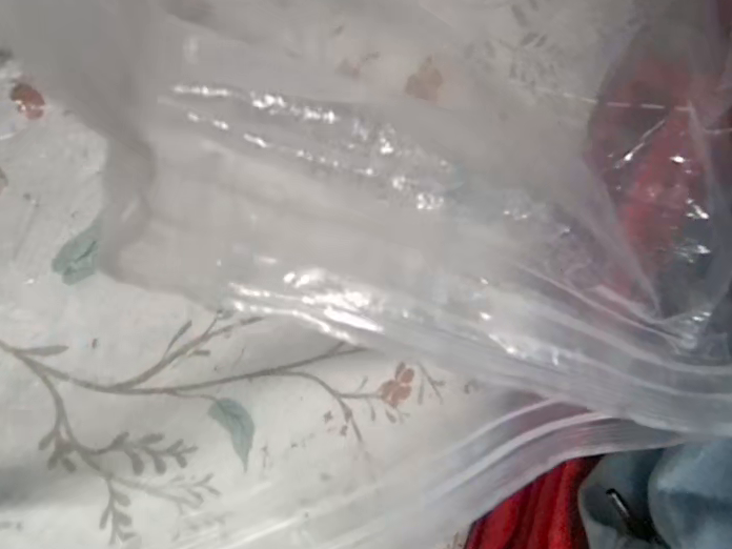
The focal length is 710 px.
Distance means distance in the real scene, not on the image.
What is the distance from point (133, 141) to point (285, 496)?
0.117m

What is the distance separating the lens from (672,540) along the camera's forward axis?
0.271 m

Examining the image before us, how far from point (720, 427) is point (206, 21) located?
21.6 centimetres

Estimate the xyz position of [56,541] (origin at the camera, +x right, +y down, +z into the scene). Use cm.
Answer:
(-7.4, 5.9, 16.3)

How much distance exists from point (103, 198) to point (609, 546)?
0.710 feet

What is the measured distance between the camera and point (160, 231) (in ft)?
0.533

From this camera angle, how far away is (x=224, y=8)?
160mm

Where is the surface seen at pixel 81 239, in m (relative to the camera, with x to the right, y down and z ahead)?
(-0.063, -0.007, 0.147)

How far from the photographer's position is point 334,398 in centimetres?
22.5

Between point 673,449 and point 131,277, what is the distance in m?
0.206

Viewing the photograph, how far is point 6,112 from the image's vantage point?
0.127m

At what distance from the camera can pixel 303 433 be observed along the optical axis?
0.219 meters

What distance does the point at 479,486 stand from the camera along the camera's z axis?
0.975 ft

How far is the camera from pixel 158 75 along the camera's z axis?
5.95 inches

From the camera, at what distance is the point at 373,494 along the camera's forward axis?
0.833 feet

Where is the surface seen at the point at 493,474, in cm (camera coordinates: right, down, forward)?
(4.5, 7.1, 29.9)
